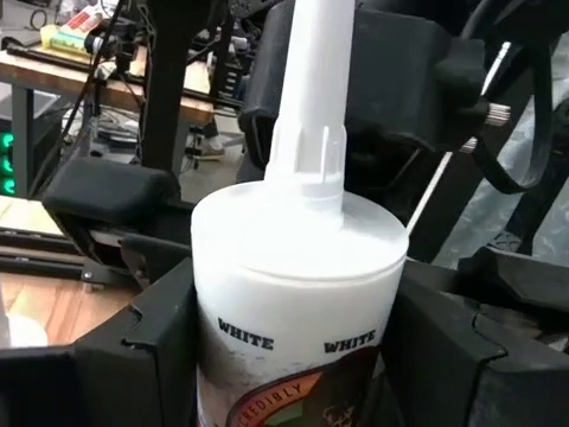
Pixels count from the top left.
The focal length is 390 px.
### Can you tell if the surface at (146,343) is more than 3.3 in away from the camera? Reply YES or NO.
NO

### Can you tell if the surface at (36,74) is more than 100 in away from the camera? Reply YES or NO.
NO

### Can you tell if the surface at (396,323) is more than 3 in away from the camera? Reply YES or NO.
YES

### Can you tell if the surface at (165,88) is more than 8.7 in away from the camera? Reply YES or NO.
YES

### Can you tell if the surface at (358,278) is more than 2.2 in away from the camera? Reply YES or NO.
YES

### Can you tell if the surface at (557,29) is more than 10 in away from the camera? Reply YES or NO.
NO

